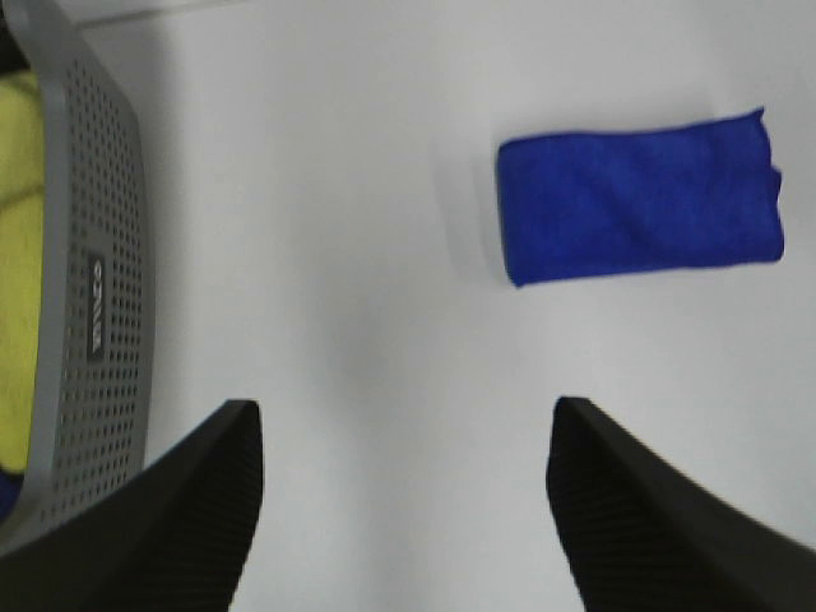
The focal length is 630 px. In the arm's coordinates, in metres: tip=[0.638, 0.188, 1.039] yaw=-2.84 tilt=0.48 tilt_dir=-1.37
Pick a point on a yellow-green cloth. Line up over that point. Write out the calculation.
Yellow-green cloth: at (19, 255)
Going straight down, the gripper lands at: (371, 375)
Offset right in the image ≈ -0.173 m
Offset up in the image ≈ 0.060 m
Image right, in the arm's axes = (cos(yaw), sin(yaw)) = (cos(-2.84), sin(-2.84)) = (-0.955, -0.297)
Image up, in the arm's axes = (-sin(yaw), cos(yaw)) = (0.297, -0.955)
Move = offset right × image right + offset up × image up = -0.173 × (-0.955, -0.297) + 0.060 × (0.297, -0.955) = (0.183, -0.006) m
Target = tip + move = (0.638, 0.188) + (0.183, -0.006) = (0.821, 0.182) m
Length of the move = √(0.183² + (-0.006)²) = 0.183 m
Lined up already (within 0.02 m)? 0.183 ≥ 0.02, so no
